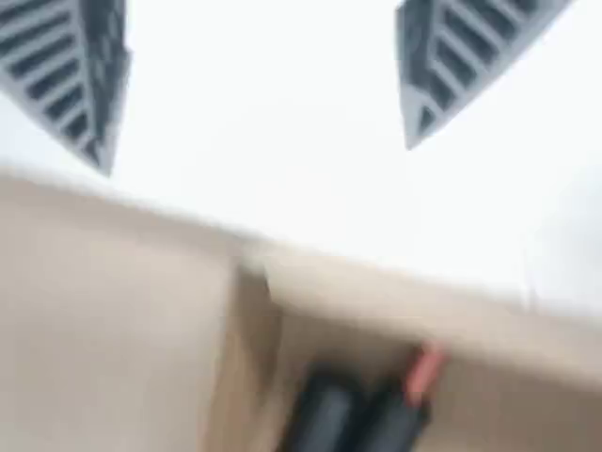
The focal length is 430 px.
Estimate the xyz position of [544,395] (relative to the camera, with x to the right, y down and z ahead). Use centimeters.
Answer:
(13.0, 9.1, 22.3)

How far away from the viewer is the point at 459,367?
9.11 inches

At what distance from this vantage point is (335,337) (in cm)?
24.2

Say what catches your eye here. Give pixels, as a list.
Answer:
- sleeved bolt (395, 413)

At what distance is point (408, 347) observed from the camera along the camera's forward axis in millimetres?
236

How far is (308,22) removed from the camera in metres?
0.281

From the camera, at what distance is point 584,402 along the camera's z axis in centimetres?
21.9

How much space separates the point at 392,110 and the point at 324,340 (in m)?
0.144

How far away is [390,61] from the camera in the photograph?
26.9 centimetres

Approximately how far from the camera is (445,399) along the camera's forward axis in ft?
0.754

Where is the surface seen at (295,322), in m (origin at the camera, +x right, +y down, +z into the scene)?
(0.000, 0.059, 0.246)

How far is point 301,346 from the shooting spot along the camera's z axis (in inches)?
9.61
